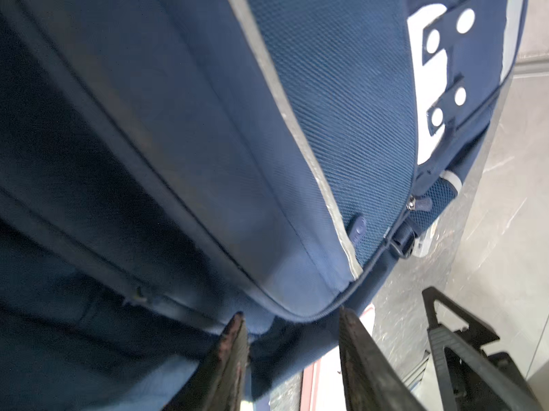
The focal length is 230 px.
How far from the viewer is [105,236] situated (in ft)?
0.243

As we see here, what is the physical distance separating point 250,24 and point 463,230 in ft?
2.215

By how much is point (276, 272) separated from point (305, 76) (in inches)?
3.22

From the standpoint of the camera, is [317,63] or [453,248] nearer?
[317,63]

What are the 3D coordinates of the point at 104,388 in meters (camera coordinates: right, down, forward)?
(-0.052, 0.053, 0.078)

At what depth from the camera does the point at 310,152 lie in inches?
4.04

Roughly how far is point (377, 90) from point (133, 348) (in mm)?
155

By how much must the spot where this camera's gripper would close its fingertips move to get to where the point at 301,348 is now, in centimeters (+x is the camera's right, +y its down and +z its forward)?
(1.1, 3.8, 5.4)

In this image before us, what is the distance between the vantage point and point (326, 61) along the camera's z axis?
0.094m

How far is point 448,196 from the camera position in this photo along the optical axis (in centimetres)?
23.9

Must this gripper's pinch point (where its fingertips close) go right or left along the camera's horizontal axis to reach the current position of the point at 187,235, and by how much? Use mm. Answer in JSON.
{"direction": "left", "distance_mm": 38}

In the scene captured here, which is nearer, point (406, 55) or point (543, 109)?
point (406, 55)

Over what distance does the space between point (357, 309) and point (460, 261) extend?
59.1cm

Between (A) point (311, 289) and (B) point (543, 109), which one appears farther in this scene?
(B) point (543, 109)

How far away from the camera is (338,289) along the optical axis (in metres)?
0.150

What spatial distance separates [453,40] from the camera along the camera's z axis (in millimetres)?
172

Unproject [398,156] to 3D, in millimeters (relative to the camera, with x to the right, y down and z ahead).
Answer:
(89, -33, 156)

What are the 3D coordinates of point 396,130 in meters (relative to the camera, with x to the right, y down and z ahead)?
(0.082, -0.047, 0.145)

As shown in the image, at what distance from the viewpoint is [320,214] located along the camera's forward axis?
117 millimetres

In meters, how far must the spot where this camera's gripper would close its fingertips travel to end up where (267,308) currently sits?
0.021

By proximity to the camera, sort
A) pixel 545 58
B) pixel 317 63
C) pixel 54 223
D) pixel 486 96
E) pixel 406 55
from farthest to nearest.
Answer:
pixel 545 58, pixel 486 96, pixel 406 55, pixel 317 63, pixel 54 223

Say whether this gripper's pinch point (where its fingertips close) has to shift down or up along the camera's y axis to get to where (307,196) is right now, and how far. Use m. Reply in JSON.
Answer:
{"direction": "up", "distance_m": 0.052}

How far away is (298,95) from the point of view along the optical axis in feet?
0.295

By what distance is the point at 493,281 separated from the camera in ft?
1.736

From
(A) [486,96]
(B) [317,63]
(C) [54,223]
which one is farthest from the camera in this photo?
(A) [486,96]

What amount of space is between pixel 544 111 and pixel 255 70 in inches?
29.55

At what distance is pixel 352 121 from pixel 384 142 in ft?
0.124
